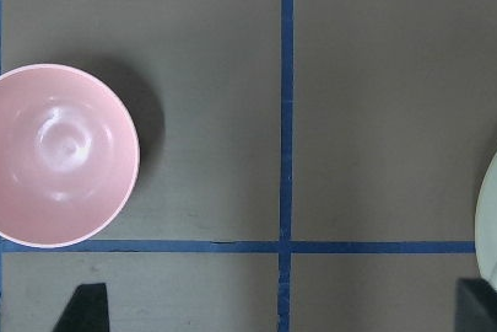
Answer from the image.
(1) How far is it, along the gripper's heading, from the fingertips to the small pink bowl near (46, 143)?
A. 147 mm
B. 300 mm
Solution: B.
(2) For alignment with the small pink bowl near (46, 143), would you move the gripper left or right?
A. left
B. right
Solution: A.
